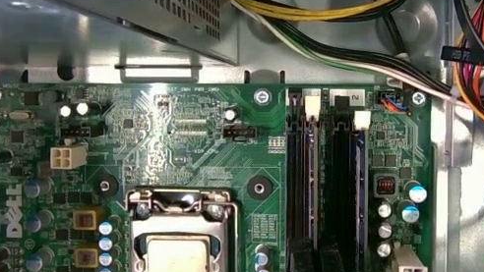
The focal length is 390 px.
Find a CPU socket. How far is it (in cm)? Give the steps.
Position in the image: (185, 230)
Edge pixels: (130, 253), (236, 247)
Apparent span = √((236 - 130)² + (253 - 247)²) = 106 px
Actual span ≈ 4.9 cm
Distance from the camera = focal length · actual span / apparent span = 390 · 4.9 / 106 = 18.0 cm
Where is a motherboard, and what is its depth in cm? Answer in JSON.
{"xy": [130, 195], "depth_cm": 18.2}
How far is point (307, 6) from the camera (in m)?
0.19
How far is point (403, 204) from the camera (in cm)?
17.7
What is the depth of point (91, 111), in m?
0.18
